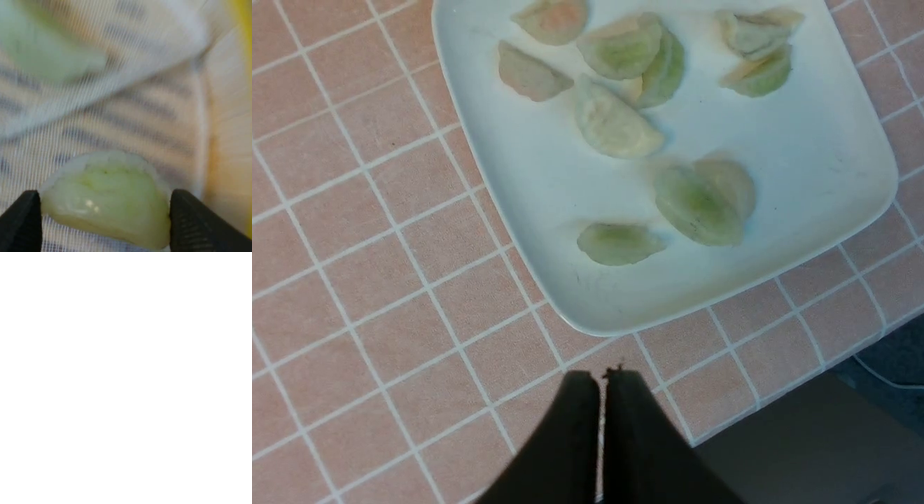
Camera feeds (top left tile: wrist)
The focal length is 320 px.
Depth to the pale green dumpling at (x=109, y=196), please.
Approximately 10.6 cm.
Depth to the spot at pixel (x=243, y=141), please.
Approximately 15.9 cm.
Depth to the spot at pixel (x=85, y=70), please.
Approximately 16.6 cm.
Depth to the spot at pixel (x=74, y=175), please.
Approximately 11.4 cm.
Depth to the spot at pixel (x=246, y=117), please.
Approximately 15.7 cm.
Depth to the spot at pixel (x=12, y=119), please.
Approximately 16.5 cm.
